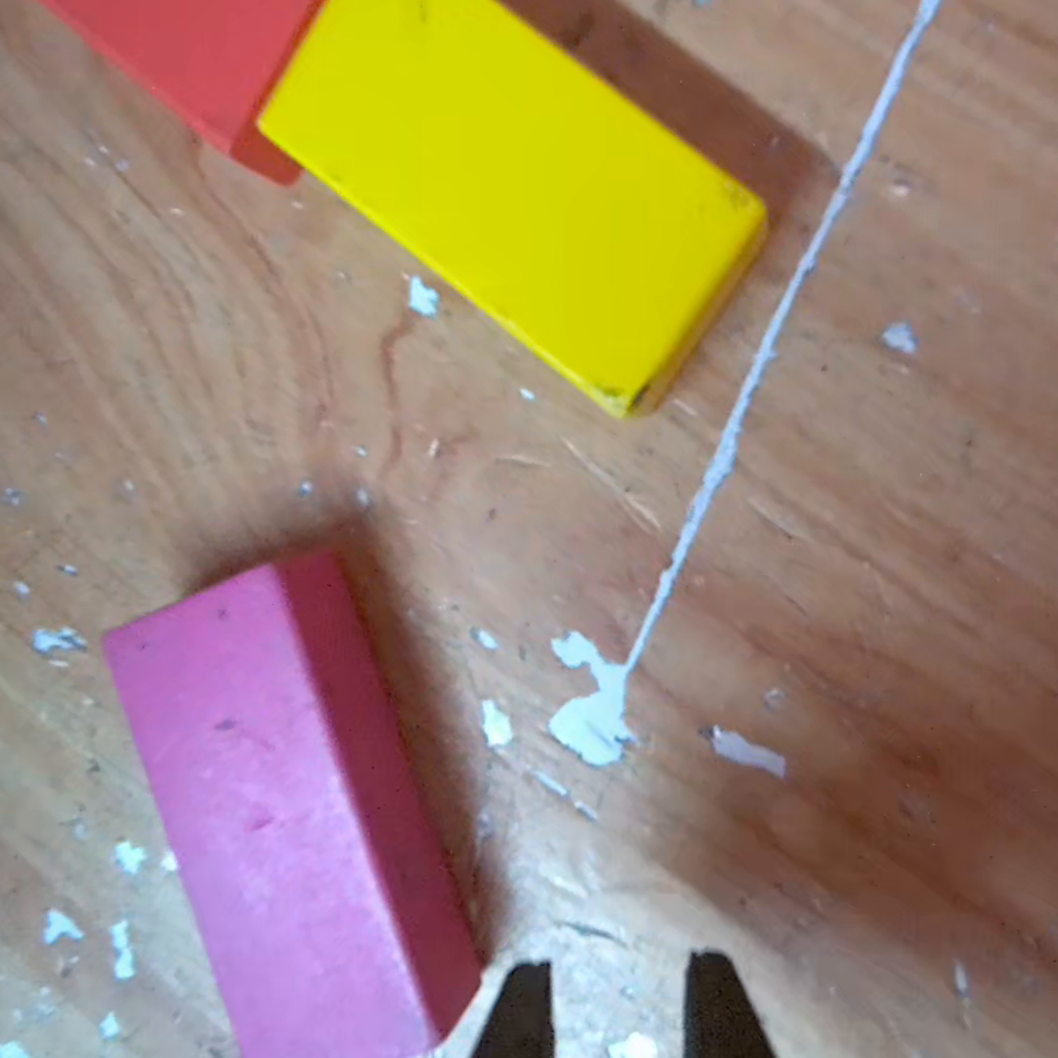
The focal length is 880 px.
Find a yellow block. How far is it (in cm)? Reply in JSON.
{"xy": [557, 205], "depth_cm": 10.4}
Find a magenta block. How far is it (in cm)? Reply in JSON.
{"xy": [259, 708], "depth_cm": 11.3}
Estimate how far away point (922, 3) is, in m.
0.110
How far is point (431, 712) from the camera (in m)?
0.126
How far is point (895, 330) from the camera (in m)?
0.111
